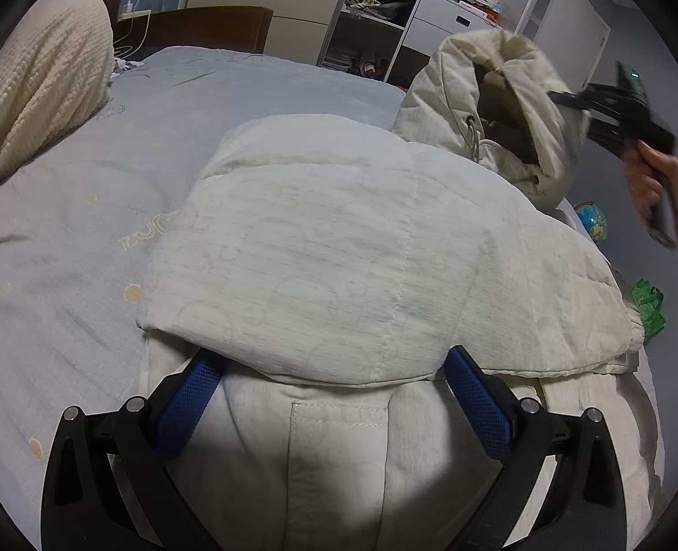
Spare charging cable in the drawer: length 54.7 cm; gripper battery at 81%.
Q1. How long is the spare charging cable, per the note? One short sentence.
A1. The spare charging cable is 54.7 cm long.

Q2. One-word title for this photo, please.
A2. Folding

Q3. Is the white padded jacket seen at <335, 250> less than 23 centimetres out from the lens?
A3. Yep.

Q4. Can you tell if the surface at <171, 209> is more than 9 centimetres away from the camera?
A4. Yep.

Q5. nearer the camera? the surface at <524, 446> or the surface at <311, 262>
A5. The surface at <524, 446>.

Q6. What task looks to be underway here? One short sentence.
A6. A pale padded garment is being folded or handled on a bed with grippers.

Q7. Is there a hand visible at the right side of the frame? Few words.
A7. Yes, holding a black device.

